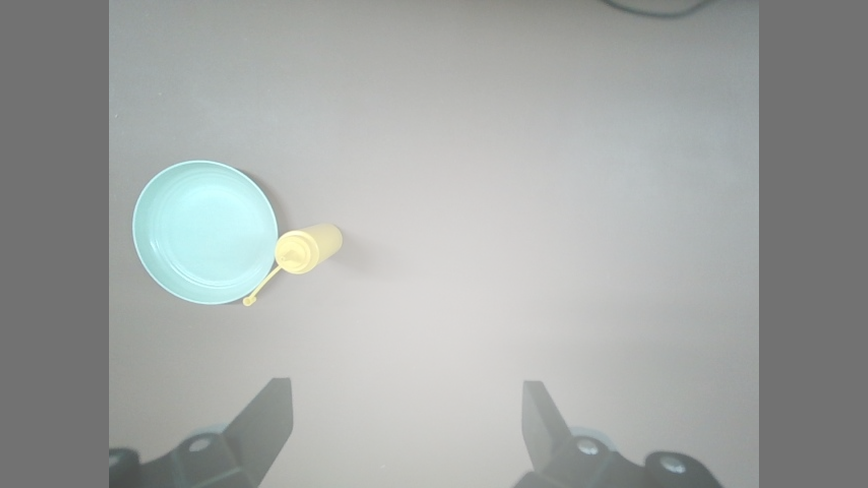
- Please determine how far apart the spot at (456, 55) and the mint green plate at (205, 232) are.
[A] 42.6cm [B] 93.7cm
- A
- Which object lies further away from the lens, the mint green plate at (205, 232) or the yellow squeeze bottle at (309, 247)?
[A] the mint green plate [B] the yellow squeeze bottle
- A
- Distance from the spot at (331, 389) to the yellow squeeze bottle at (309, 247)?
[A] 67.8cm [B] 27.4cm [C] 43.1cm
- B
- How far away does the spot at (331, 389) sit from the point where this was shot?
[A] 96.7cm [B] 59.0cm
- B
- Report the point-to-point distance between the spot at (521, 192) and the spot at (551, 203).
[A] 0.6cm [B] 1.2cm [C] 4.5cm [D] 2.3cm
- C
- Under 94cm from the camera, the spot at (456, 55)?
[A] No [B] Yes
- B
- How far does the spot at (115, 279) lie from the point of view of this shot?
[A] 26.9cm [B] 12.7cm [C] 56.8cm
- C
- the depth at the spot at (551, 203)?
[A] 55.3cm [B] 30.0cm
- A
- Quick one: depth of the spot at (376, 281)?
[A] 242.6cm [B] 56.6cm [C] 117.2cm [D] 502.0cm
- B
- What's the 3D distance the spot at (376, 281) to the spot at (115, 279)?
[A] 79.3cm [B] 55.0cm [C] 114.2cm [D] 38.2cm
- D
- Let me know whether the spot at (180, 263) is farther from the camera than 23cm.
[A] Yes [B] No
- A
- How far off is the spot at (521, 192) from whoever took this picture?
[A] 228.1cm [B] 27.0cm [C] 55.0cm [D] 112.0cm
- C
